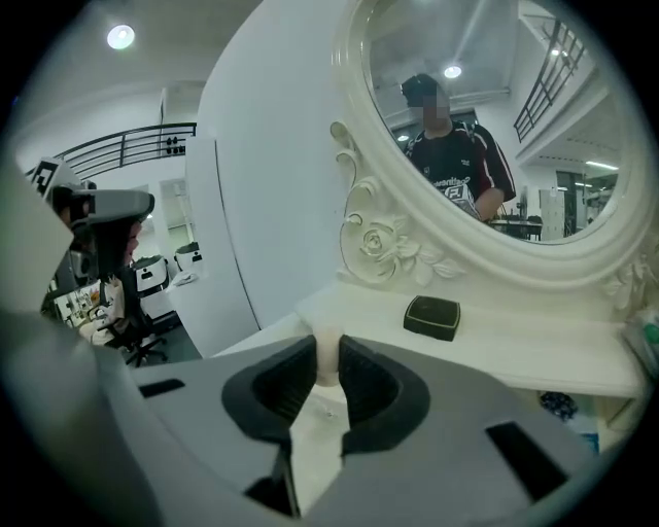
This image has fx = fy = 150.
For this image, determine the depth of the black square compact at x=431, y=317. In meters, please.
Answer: 0.163
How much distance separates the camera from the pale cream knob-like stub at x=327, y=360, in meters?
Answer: 0.094
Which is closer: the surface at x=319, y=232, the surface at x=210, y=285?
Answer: surface at x=319, y=232
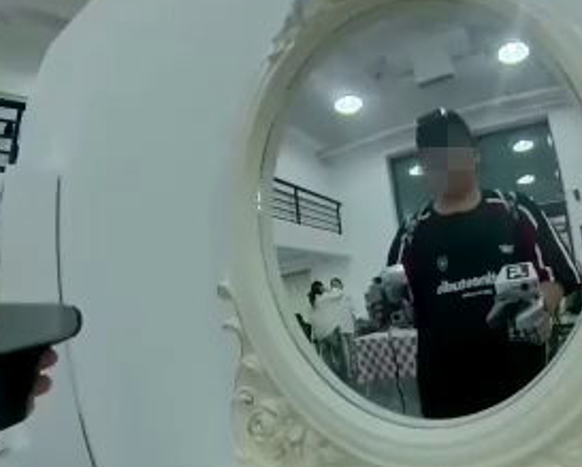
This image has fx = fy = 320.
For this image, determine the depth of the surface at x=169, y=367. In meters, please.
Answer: 0.688
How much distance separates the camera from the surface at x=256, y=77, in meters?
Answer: 0.526
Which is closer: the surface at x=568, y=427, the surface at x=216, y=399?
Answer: surface at x=568, y=427
